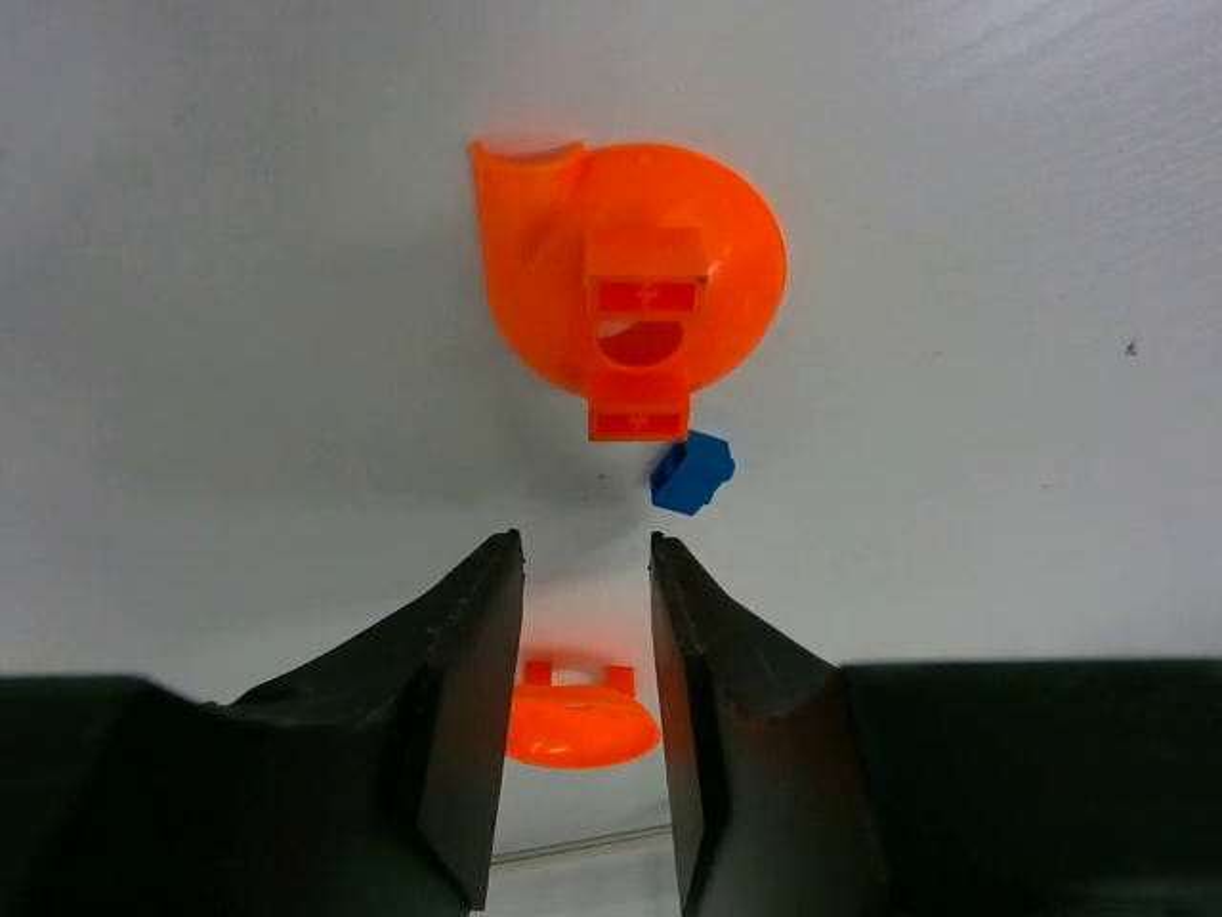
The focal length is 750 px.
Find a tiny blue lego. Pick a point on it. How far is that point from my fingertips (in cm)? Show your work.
Where the fingertips would meet: pixel (584, 553), depth ≈ 14.9 cm
Tiny blue lego: pixel (694, 467), depth ≈ 14.5 cm
Forward = object depth - fingertip depth = 14.5 - 14.9 = -0.4 cm
Right of the fingertips ≈ 2.1 cm
Down from the fingertips ≈ -1.7 cm
Total distance = √(forward² + right² + down²) = √((-0.4)² + 2.1² + (-1.7)²) = 2.7 cm
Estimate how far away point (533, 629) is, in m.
0.202
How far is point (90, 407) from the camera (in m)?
0.138
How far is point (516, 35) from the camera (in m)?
0.092
